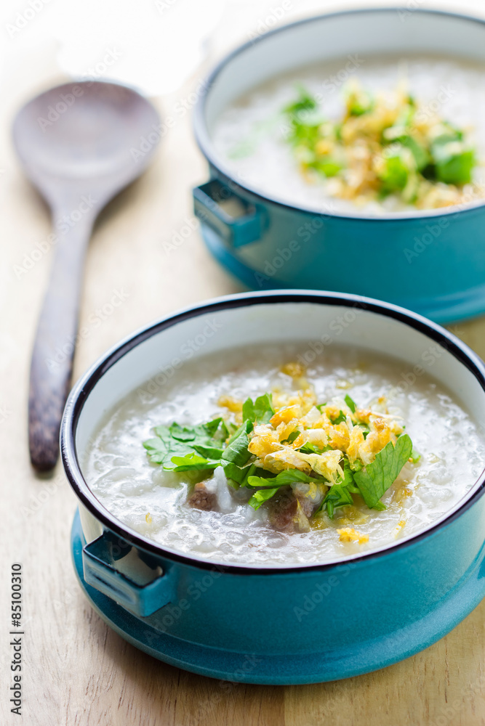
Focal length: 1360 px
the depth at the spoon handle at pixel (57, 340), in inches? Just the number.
18.3
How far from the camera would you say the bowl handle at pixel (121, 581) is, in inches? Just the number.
13.2
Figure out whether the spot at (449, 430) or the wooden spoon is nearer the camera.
spot at (449, 430)
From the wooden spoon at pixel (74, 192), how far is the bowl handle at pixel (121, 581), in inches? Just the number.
9.2
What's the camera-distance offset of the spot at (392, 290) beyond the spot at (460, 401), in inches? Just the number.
2.6
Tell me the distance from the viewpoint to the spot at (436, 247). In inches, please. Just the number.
17.7
